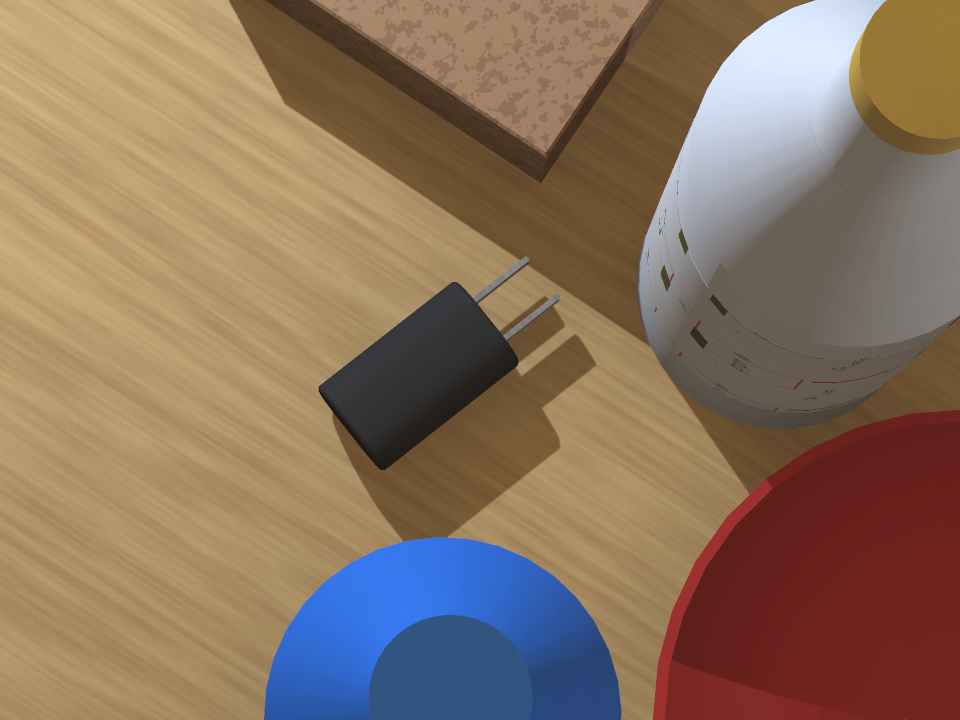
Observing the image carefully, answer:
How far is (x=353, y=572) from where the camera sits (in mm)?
813

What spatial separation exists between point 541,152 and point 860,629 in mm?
151

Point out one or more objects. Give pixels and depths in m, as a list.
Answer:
- bottle (812, 214): 0.794 m

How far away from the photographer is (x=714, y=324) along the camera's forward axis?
89.2 centimetres

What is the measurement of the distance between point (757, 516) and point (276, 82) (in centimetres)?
17.6

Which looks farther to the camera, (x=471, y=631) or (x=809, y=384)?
(x=809, y=384)

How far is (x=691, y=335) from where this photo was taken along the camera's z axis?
93.3cm

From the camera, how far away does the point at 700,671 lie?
97.7cm

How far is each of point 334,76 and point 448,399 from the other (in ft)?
0.314

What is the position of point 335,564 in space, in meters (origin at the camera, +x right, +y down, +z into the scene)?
(-0.038, 0.054, 1.005)

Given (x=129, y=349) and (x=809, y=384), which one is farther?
(x=129, y=349)

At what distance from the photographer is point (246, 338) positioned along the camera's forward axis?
101.2cm

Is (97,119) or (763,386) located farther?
(97,119)

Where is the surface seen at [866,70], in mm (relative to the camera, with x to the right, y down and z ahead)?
(72, -54, 717)

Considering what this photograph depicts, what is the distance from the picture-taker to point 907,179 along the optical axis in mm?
760

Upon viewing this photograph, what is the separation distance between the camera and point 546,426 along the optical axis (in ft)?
3.316

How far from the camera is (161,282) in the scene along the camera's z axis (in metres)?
1.013

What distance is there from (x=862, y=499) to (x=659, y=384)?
0.209 ft
